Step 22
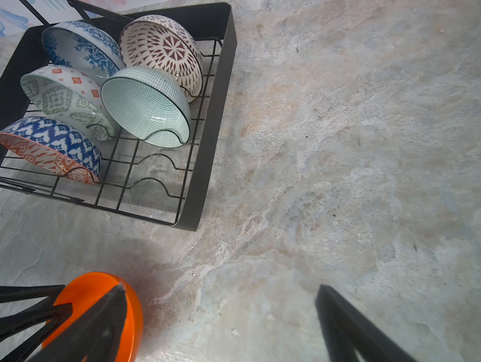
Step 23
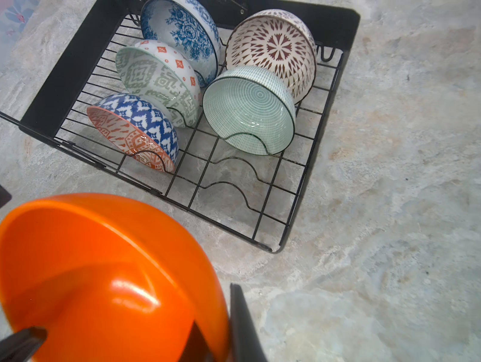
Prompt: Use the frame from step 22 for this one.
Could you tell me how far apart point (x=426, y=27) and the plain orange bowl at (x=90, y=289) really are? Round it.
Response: Roughly 53 cm

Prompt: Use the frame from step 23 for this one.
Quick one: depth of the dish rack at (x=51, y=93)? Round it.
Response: Roughly 29 cm

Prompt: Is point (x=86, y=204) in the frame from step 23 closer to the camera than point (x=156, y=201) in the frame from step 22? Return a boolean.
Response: True

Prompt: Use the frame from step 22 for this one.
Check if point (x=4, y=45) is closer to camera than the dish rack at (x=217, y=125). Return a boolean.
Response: False

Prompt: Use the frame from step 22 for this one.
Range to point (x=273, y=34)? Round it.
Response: Roughly 33 cm

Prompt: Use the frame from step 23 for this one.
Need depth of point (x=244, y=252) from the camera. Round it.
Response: Roughly 26 cm

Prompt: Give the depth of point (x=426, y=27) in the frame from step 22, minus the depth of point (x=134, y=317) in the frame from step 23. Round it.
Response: 18 cm

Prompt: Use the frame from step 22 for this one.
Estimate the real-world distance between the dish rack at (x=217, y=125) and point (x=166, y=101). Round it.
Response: Roughly 7 cm

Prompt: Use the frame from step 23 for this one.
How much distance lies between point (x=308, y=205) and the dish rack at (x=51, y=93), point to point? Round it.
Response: Roughly 42 cm

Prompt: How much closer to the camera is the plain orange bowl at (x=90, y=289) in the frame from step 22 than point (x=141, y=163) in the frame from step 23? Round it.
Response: 7 cm

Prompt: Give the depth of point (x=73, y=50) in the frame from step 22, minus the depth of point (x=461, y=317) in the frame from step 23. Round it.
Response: 7 cm

